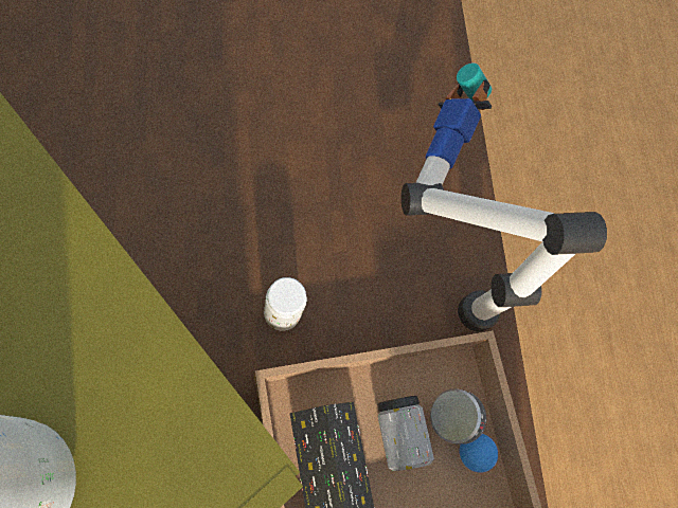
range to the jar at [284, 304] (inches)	35.2
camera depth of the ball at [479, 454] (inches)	36.6
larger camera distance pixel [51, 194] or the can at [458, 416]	can at [458, 416]
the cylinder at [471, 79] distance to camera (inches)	38.9
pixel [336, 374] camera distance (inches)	39.1
